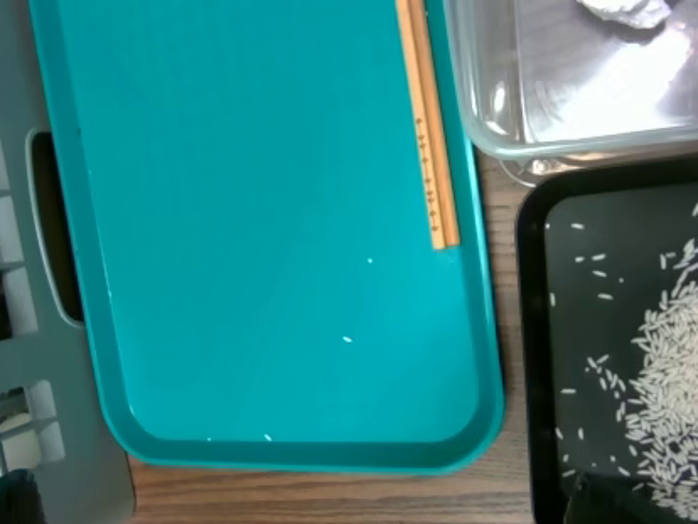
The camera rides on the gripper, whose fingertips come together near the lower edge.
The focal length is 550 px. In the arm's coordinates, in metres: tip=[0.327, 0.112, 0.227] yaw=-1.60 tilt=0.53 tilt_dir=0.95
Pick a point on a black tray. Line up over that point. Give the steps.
Black tray: pixel (631, 201)
Where the gripper would land: (483, 314)
Offset right in the image: about 0.065 m
Offset up in the image: about 0.059 m
Image right, in the arm's axes = (cos(yaw), sin(yaw)) = (cos(-1.60), sin(-1.60)) = (-0.029, -1.000)
Image up, in the arm's axes = (-sin(yaw), cos(yaw)) = (1.000, -0.029)
Move = offset right * image right + offset up * image up = 0.065 * (-0.029, -1.000) + 0.059 * (1.000, -0.029) = (0.057, -0.067) m
Target = tip + move = (0.327, 0.112) + (0.057, -0.067) = (0.384, 0.045) m
Length of the move = sqrt(0.057^2 + (-0.067)^2) = 0.088 m
Already lined up (within 0.02 m)? 0.088 >= 0.02, so no
